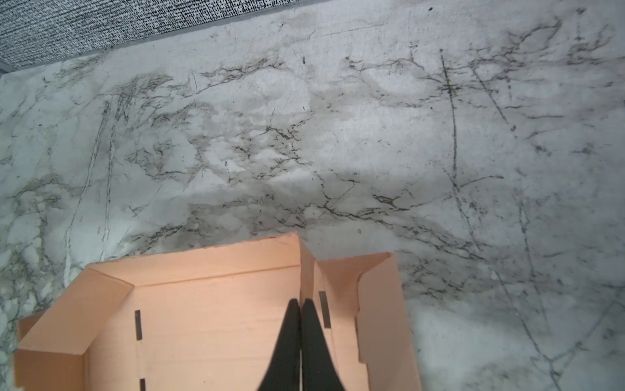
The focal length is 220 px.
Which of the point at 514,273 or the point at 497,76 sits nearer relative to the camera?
the point at 514,273

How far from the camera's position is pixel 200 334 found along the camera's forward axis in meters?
0.15

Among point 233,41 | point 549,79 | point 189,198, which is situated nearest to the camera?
point 549,79

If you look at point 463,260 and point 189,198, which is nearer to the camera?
point 463,260

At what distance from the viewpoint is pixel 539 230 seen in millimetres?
128

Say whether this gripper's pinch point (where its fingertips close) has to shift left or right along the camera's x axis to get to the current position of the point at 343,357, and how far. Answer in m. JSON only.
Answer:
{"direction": "right", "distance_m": 0.022}

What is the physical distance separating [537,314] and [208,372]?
20.0 cm

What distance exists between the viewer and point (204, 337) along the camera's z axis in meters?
0.15

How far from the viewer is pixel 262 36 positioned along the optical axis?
0.24m

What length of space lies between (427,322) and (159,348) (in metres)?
0.18

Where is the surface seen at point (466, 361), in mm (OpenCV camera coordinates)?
(90, 89, 121)

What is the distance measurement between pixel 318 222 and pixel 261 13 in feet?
0.78

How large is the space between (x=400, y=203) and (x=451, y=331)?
75mm

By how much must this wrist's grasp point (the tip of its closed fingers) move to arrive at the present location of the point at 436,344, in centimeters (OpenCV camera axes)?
(7.6, 3.3, 3.2)

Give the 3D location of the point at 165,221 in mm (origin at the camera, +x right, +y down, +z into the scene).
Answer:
(-132, 28, 209)

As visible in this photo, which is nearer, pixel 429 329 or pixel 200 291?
pixel 429 329

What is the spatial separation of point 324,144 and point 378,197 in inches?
2.36

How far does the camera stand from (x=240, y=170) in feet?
0.66

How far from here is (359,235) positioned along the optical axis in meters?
0.15

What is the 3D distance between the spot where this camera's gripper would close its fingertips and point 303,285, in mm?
14

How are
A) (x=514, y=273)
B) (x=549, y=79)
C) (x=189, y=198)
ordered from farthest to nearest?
(x=189, y=198)
(x=549, y=79)
(x=514, y=273)

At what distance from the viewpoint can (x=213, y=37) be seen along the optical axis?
263 mm

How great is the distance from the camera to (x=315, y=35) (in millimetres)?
217

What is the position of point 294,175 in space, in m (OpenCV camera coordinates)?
(-0.008, -0.011, 0.183)

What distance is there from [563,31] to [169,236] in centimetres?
34.4

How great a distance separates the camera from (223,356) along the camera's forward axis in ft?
0.48

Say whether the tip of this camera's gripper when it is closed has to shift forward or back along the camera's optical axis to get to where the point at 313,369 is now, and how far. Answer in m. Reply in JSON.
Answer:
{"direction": "back", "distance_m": 0.035}
